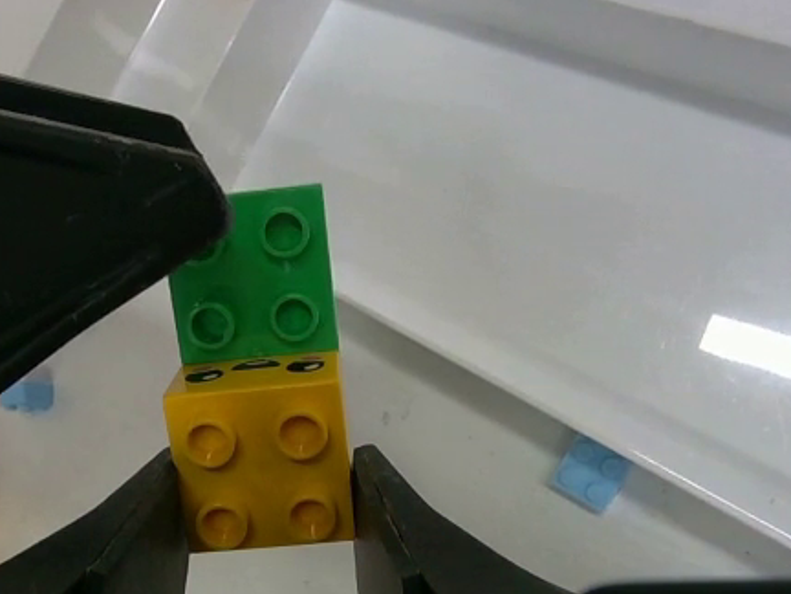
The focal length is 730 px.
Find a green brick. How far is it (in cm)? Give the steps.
Location: (255, 297)
Edges: (241, 192), (258, 354)
Size in pixels = √((258 - 241)² + (354 - 192)²) = 163 px
Real size ≈ 3.1 cm
Distance from the camera = focal length × real size / size in pixels = 730 × 3.1 / 163 = 13.9 cm
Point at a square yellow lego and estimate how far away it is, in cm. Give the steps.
Location: (255, 426)
Edges: (249, 359), (268, 545)
Size in pixels = √((268 - 249)² + (545 - 359)²) = 187 px
Real size ≈ 3.4 cm
Distance from the camera = focal length × real size / size in pixels = 730 × 3.4 / 187 = 13.3 cm
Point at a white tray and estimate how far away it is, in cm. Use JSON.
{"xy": [606, 198], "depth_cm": 21.0}
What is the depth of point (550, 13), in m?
0.207
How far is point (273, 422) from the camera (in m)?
0.126
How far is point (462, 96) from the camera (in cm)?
23.5
